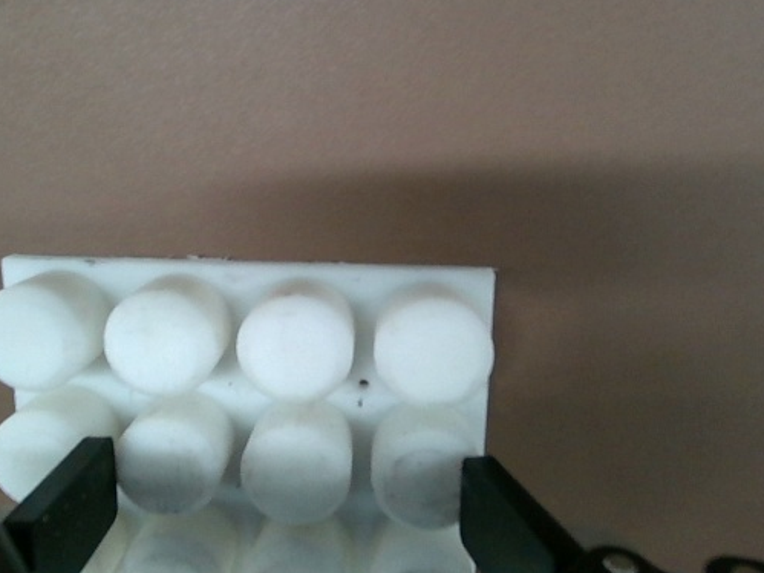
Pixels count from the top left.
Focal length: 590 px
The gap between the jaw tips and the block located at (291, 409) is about 3.6cm.
